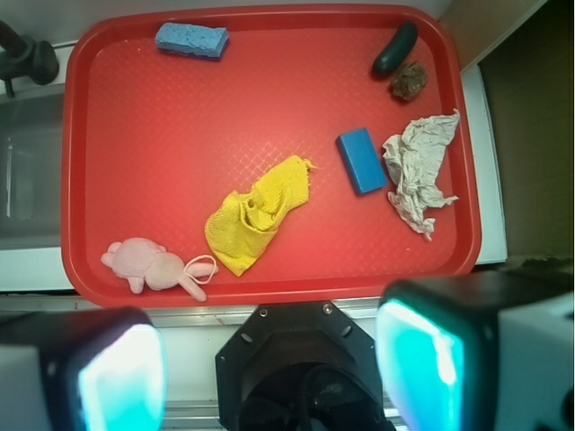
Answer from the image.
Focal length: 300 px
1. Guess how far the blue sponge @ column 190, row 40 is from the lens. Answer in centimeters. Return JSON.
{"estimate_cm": 30.0}
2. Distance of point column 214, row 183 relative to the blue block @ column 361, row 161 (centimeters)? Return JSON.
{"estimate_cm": 15.2}
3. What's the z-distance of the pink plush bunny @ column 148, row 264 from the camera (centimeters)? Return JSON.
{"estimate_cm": 27.5}
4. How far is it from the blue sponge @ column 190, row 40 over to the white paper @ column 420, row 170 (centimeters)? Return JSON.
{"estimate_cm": 27.2}
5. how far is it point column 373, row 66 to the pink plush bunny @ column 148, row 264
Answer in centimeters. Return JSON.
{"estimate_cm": 30.4}
